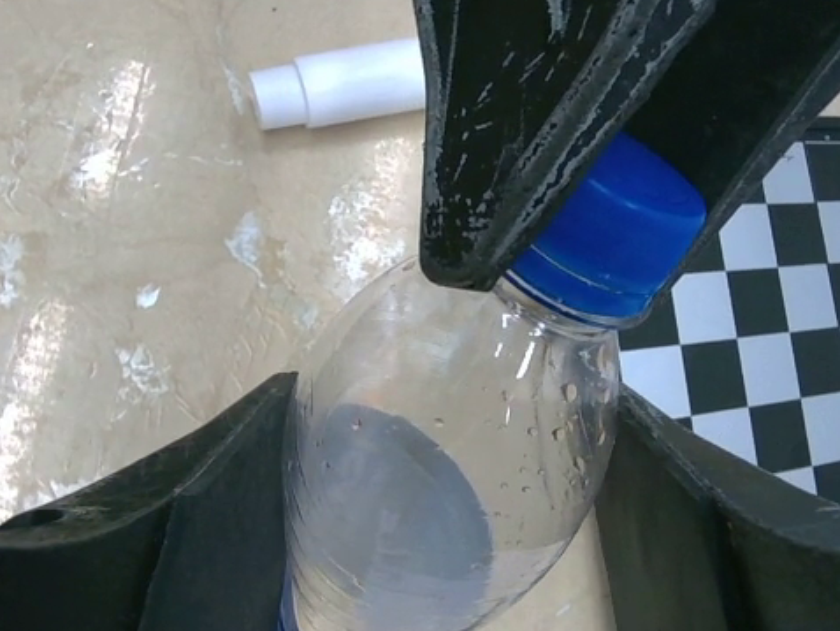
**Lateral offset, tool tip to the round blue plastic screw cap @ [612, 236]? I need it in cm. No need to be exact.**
2 centimeters to the right

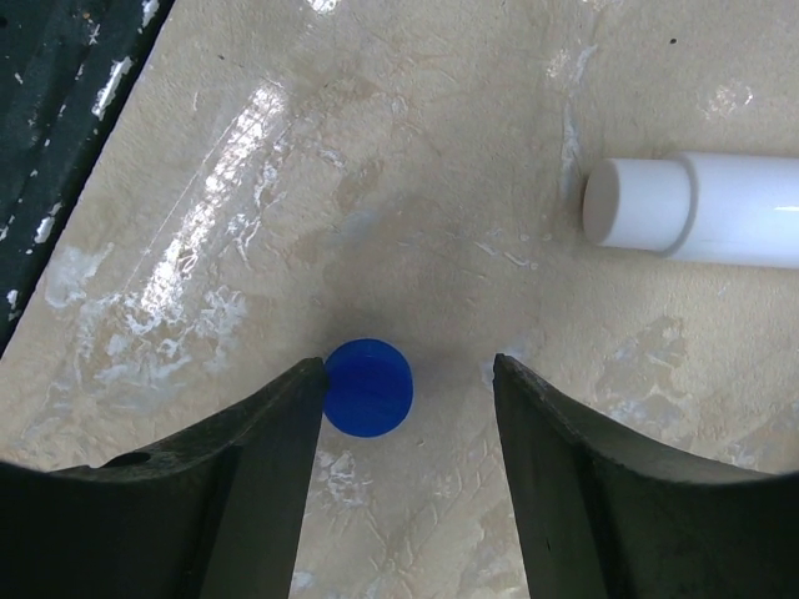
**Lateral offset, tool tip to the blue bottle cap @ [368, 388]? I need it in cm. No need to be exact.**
1 centimeter to the left

